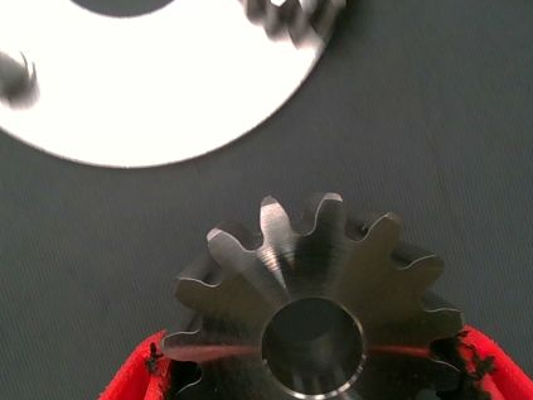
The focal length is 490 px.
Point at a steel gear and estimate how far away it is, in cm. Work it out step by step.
Position in the image: (344, 326)
Opposite edges: (197, 328), (433, 354)
Size in pixels = √((433 - 197)² + (354 - 328)²) = 237 px
Real size ≈ 3.9 cm
Distance = focal length · real size / size in pixels = 490 · 3.9 / 237 = 8.1 cm
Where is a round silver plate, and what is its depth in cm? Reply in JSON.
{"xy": [156, 87], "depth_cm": 14.9}
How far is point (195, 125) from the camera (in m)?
0.153
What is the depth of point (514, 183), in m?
0.162
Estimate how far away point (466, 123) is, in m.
0.162
